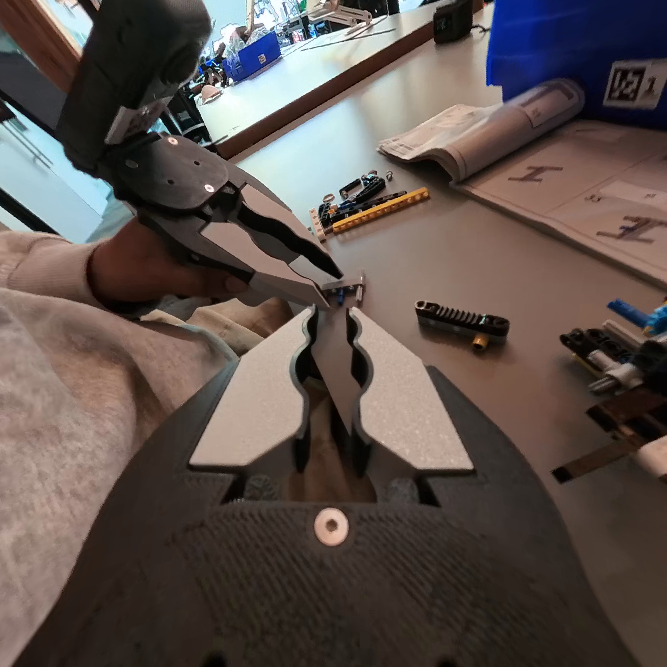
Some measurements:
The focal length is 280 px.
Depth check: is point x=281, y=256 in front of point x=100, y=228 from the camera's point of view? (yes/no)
yes
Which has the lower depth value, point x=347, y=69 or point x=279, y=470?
point x=279, y=470
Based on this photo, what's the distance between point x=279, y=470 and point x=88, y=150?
21.0cm
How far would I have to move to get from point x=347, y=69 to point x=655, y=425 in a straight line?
88.7cm
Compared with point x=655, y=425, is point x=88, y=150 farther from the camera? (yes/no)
yes
